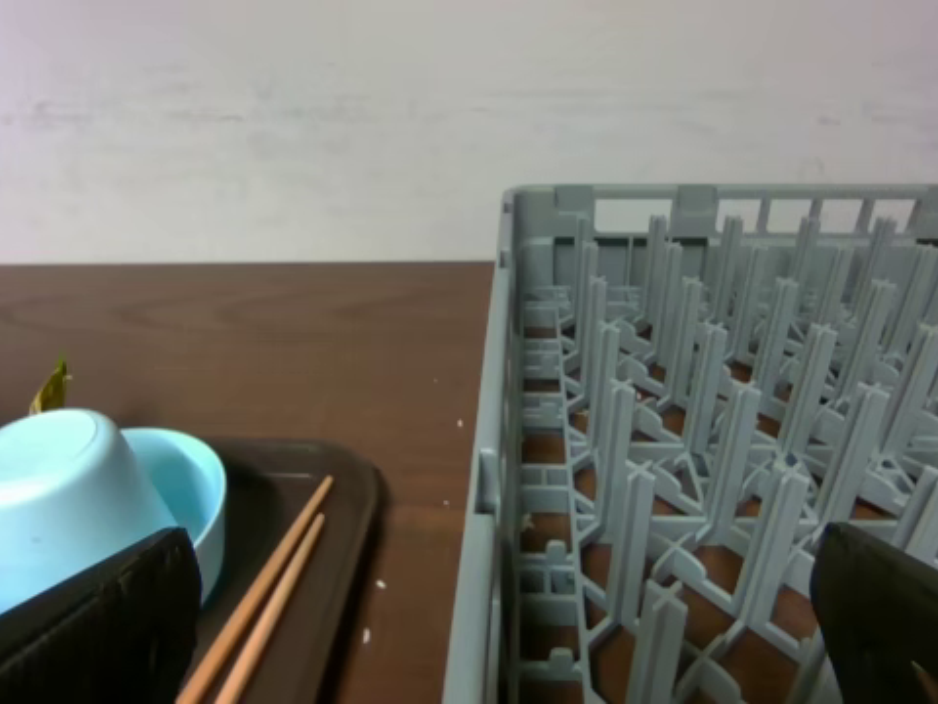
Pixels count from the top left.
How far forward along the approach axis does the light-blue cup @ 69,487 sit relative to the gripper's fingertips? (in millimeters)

117

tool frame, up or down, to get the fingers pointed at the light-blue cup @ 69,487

down

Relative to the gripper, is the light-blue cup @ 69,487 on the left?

yes

